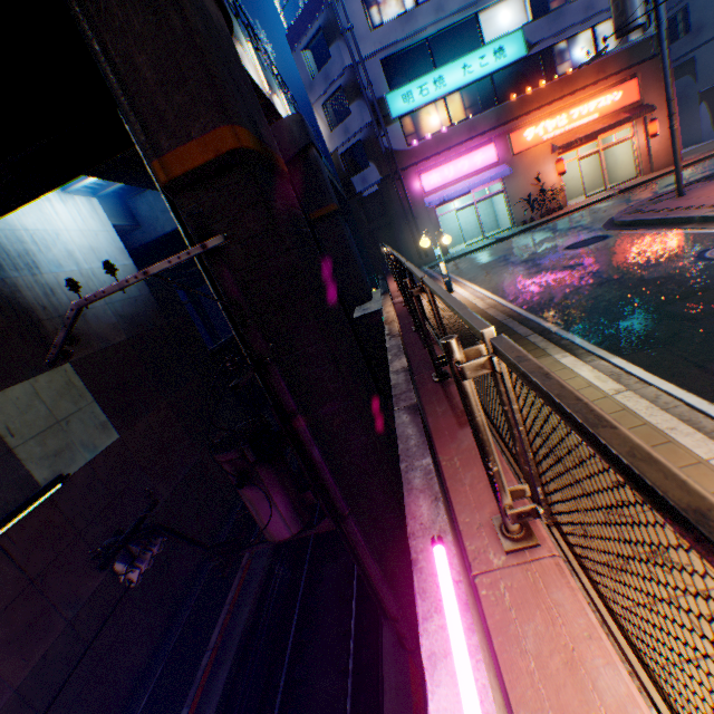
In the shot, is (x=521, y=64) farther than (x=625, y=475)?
Yes

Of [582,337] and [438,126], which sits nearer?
[582,337]

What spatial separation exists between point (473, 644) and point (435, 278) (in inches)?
631

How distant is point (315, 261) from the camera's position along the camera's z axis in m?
7.43

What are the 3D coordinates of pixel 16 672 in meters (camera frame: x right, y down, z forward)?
(-7.69, 7.11, 8.05)

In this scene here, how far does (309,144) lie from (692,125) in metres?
27.5

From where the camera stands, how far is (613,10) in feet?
37.0

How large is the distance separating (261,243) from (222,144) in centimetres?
144

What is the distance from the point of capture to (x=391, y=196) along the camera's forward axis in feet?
72.2

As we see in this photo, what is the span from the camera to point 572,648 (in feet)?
5.06

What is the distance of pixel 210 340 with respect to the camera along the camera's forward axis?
6219 cm

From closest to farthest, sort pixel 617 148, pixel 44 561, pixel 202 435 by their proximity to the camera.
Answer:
pixel 44 561, pixel 202 435, pixel 617 148

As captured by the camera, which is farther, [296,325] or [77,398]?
[77,398]

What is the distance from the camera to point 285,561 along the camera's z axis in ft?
45.5

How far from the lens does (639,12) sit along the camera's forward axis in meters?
11.0

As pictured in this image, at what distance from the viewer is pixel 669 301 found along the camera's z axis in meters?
6.58

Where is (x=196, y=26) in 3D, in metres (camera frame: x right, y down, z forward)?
(-2.24, -4.63, 5.00)

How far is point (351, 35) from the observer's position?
1920 cm

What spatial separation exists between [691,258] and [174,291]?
2435 centimetres

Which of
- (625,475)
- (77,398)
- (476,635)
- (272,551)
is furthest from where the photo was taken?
(272,551)

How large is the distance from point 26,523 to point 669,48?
4223 cm

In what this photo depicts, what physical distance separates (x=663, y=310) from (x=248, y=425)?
7.40 m

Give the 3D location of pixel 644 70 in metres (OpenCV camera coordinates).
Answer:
(15.63, -15.57, 19.42)
